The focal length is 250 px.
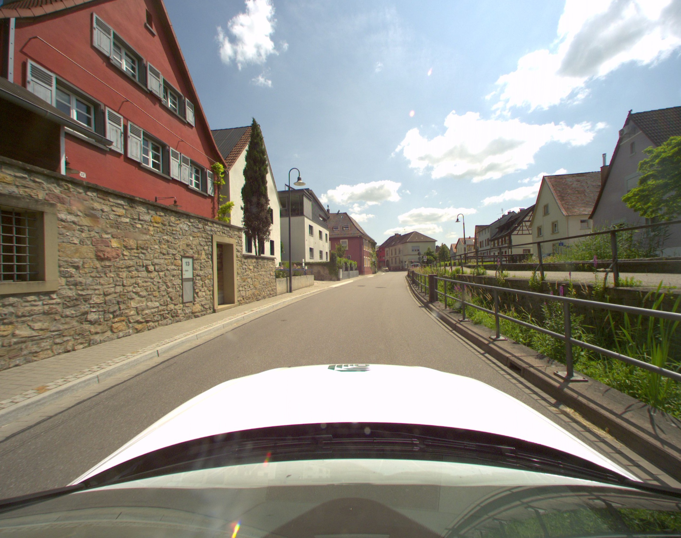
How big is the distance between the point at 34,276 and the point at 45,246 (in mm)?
489

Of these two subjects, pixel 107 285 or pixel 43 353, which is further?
pixel 107 285

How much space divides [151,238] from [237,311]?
10.3ft

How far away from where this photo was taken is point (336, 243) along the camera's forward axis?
47.1 m

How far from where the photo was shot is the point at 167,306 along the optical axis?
6.27 m

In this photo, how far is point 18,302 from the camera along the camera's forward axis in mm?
3680

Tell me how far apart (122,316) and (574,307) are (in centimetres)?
903

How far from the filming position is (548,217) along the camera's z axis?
3440cm

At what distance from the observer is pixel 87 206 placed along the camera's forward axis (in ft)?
15.0

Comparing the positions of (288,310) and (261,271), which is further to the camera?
(261,271)

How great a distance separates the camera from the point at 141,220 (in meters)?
5.63

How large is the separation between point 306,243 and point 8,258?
2663 centimetres

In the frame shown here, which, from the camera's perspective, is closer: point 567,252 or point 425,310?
point 425,310

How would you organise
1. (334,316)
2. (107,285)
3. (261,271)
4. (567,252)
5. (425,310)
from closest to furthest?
(107,285)
(334,316)
(425,310)
(261,271)
(567,252)

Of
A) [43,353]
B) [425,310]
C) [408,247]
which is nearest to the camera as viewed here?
[43,353]

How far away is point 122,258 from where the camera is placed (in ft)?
17.0

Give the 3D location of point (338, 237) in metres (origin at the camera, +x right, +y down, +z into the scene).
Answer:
(-1.18, -5.45, 47.11)

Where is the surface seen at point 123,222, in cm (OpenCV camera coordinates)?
(-455, -91, 523)

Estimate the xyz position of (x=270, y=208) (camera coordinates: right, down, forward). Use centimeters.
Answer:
(-360, -279, 1228)

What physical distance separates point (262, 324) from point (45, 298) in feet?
12.5

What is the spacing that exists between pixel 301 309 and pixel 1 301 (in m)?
6.54

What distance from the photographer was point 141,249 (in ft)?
18.3

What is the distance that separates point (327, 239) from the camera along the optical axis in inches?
1630
